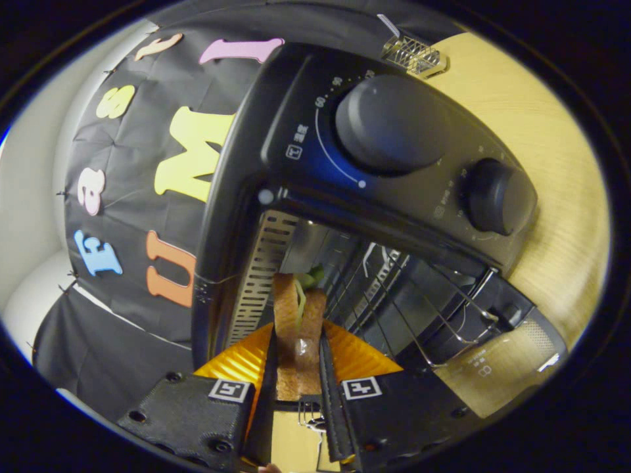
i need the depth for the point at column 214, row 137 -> 53.5 centimeters
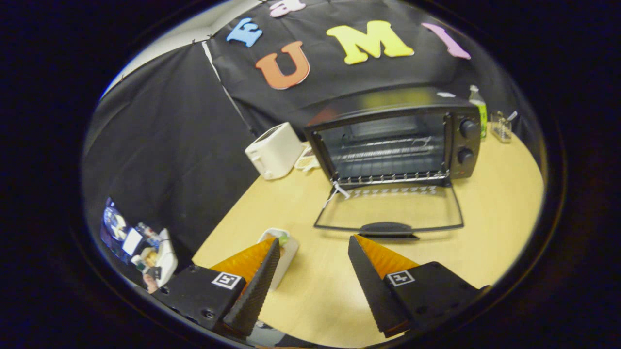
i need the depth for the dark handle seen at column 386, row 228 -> 25.6 centimeters
